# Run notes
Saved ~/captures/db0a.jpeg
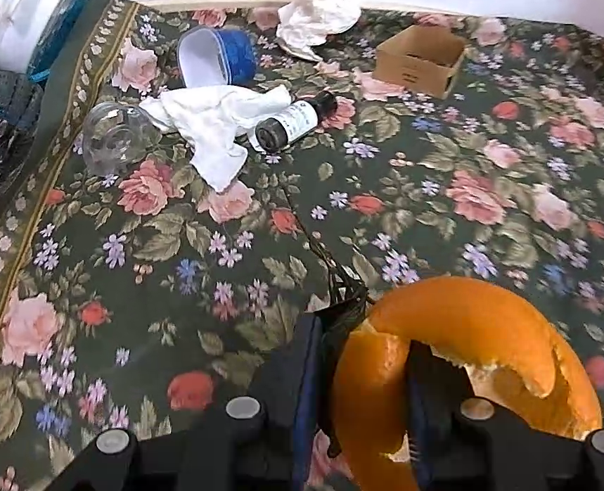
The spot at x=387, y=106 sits thirty-eight centimetres from the camera.
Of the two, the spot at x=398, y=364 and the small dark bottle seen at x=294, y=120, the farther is the small dark bottle seen at x=294, y=120.
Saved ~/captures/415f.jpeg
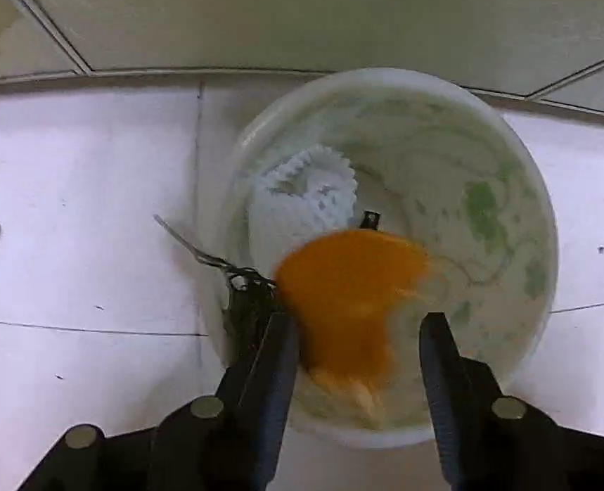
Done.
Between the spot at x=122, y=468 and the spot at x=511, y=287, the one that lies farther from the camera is the spot at x=511, y=287.
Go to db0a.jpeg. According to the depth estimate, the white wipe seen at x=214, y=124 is thirty-three centimetres from the camera.
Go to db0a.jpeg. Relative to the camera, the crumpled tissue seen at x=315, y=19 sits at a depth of thirty-nine centimetres.
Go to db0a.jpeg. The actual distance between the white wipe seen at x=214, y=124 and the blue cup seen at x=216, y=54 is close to seven centimetres.
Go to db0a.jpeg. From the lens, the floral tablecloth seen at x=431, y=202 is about thirty-one centimetres away.
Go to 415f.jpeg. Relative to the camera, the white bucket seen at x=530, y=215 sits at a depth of twenty-one centimetres.
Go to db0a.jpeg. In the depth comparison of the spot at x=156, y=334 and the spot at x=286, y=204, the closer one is the spot at x=156, y=334.
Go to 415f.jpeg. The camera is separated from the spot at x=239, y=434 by eight centimetres.
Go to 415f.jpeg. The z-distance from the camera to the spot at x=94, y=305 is thirty-three centimetres.
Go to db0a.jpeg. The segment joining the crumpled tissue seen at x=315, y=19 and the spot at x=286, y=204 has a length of twenty-one centimetres.
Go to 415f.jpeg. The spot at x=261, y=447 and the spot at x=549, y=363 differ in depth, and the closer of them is the spot at x=261, y=447.
